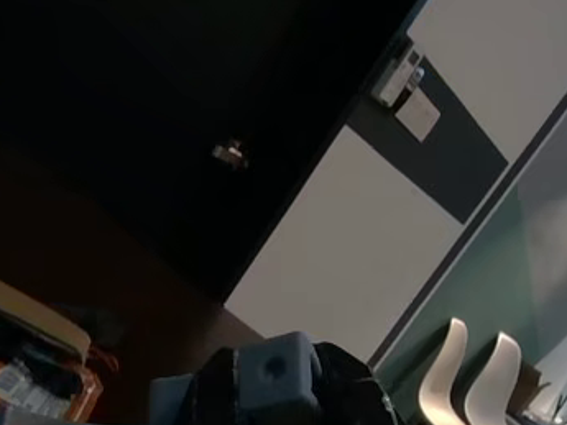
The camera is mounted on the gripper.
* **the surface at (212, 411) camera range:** 9 centimeters
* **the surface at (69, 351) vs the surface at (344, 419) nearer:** the surface at (344, 419)
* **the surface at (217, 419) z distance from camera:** 8 centimeters
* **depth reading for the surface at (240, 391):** 9 centimeters
